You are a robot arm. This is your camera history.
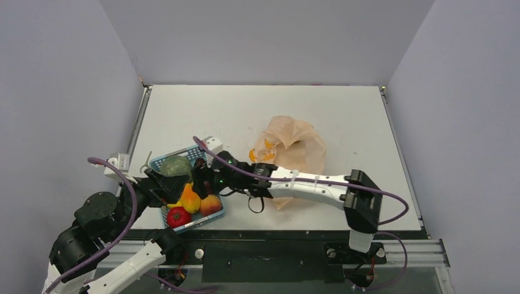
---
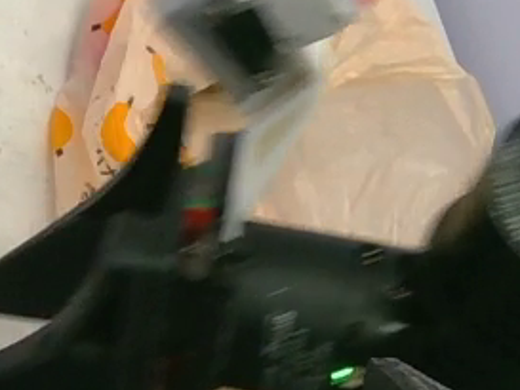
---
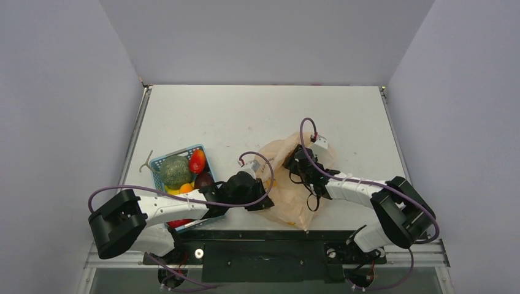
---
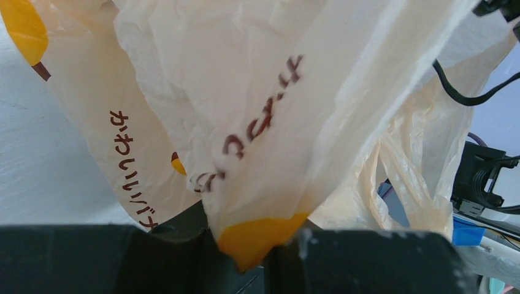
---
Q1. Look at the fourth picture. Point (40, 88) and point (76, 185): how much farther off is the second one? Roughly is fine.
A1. Around 2 cm.

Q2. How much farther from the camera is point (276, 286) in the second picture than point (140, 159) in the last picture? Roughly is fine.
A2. 8 cm.

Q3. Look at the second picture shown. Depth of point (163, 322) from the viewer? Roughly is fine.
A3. Around 21 cm.

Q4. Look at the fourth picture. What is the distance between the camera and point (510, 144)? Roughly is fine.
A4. Around 52 cm.

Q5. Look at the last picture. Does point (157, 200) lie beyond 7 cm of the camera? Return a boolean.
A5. True

